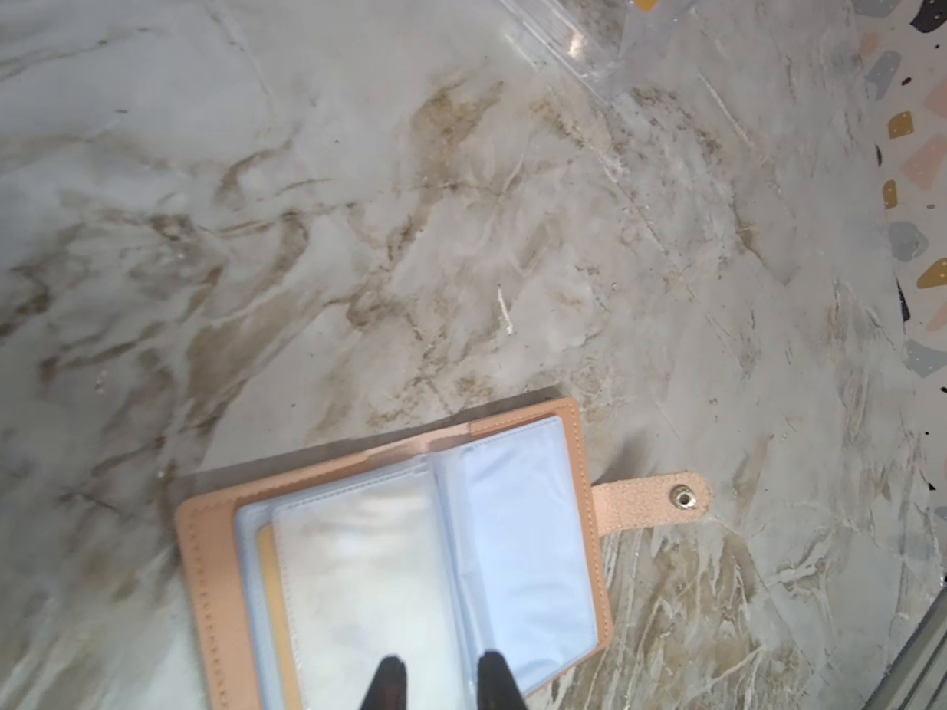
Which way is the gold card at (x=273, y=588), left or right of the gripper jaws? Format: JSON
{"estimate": "left"}
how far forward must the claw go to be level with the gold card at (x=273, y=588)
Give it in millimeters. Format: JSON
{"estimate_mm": 49}
